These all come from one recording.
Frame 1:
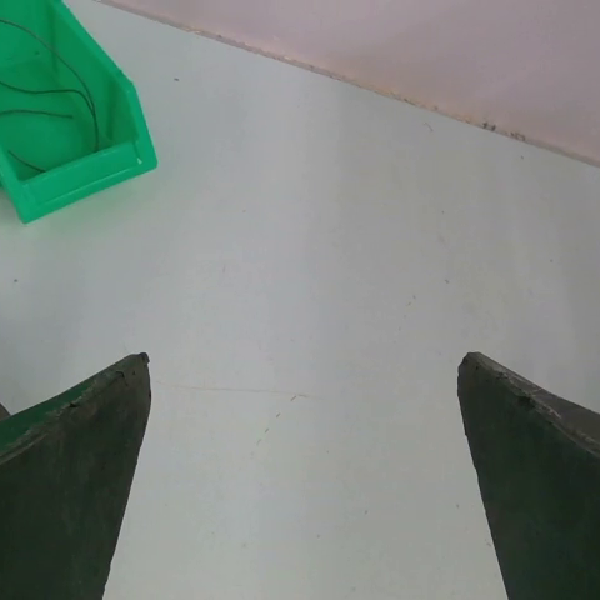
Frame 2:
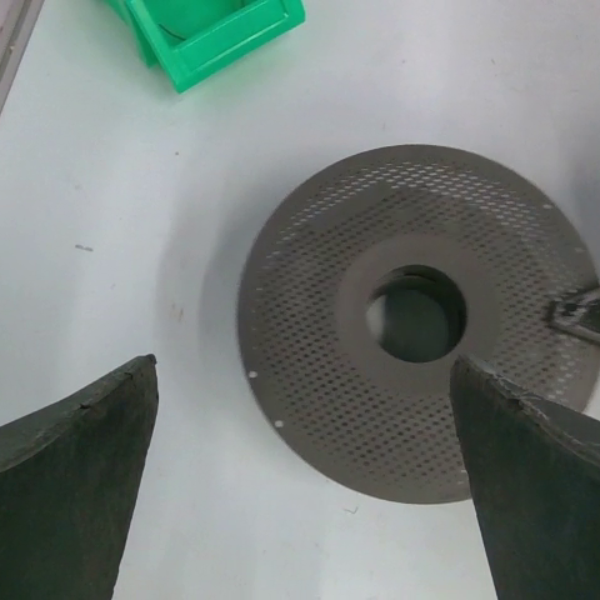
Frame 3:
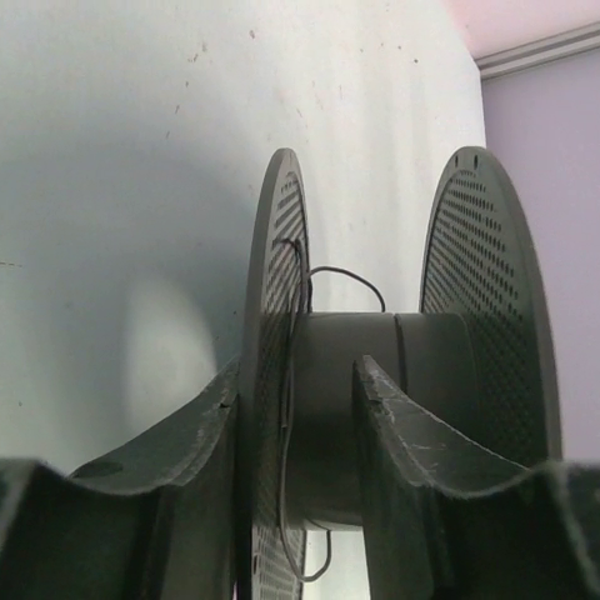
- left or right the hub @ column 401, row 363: Right
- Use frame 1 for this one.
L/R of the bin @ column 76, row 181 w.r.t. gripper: Left
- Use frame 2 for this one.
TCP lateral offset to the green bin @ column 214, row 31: 0.067 meters left
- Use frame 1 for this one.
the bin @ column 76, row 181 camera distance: 0.416 meters
